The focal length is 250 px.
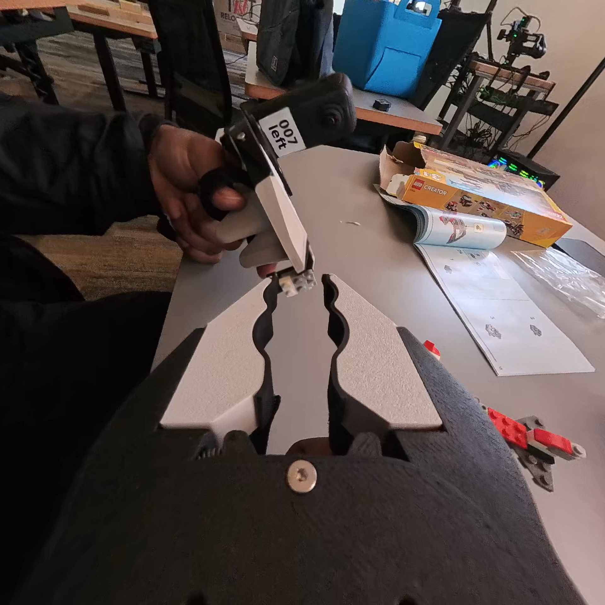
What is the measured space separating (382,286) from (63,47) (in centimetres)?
559.8

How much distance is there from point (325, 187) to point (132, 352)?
36.0 cm

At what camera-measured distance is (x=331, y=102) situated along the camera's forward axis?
20.8 centimetres

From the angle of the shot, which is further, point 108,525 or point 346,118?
point 346,118

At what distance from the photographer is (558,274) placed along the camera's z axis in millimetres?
366

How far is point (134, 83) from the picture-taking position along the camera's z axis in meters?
3.014

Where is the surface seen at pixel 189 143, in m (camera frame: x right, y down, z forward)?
(-0.094, -0.133, 0.212)

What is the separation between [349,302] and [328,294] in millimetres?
20

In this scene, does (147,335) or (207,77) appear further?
(207,77)

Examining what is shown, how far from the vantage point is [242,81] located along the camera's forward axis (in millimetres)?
3752

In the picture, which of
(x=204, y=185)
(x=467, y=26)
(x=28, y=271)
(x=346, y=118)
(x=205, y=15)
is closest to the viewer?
(x=204, y=185)

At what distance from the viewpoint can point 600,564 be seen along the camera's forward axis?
155 mm

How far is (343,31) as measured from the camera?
1.214 metres

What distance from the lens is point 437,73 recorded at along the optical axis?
1.103 meters

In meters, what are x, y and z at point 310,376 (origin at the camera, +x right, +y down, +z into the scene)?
(0.006, 0.058, 0.200)

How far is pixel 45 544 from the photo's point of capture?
0.496 ft

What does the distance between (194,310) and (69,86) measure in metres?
3.942

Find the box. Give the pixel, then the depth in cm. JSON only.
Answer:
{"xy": [475, 193], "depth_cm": 40.8}
